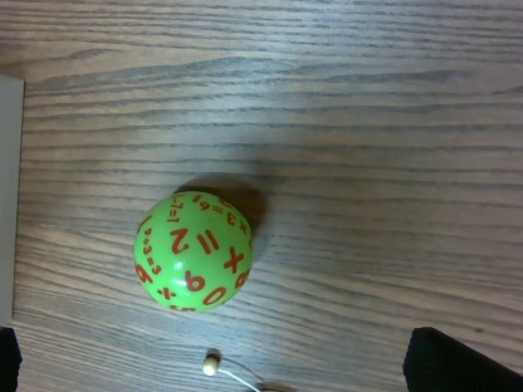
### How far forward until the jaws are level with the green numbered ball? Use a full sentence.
Moving straight along its axis, the tool tip reaches the level of the green numbered ball after 10.3 cm.

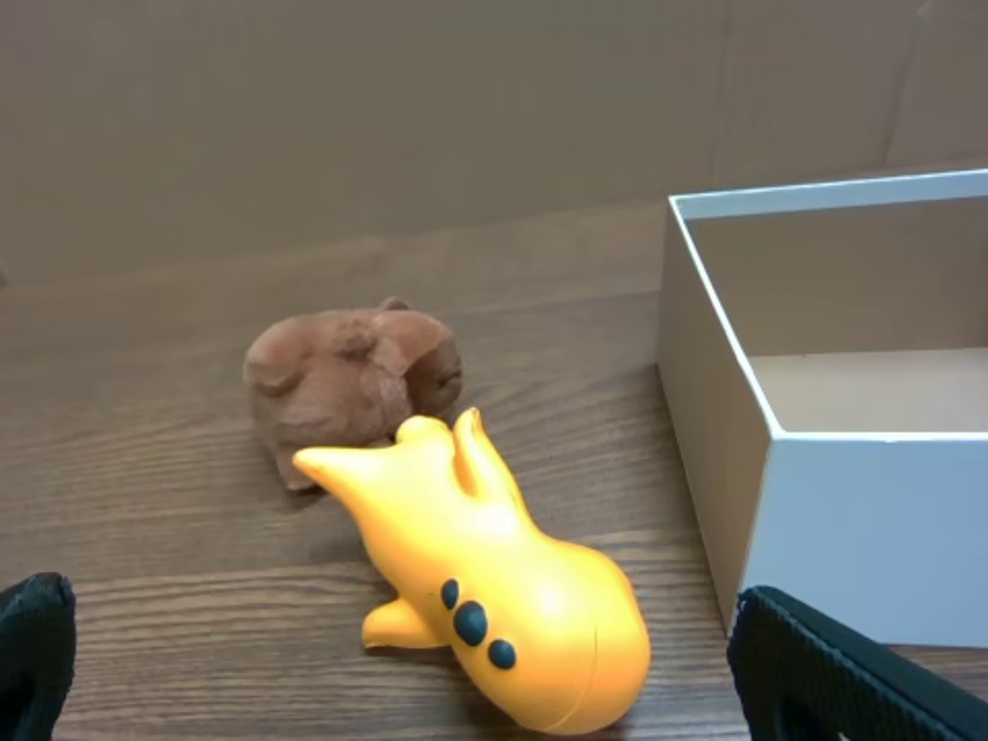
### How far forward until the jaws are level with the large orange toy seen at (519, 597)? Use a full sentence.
Moving straight along its axis, the tool tip reaches the level of the large orange toy seen at (519, 597) after 8.2 cm.

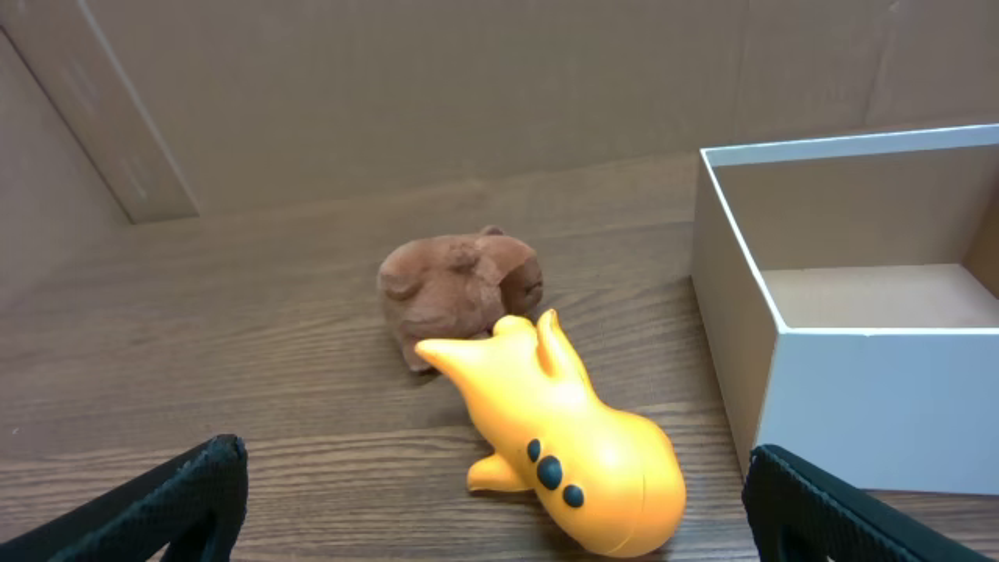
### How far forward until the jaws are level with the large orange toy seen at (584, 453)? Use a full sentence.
Moving straight along its axis, the tool tip reaches the level of the large orange toy seen at (584, 453) after 8.3 cm.

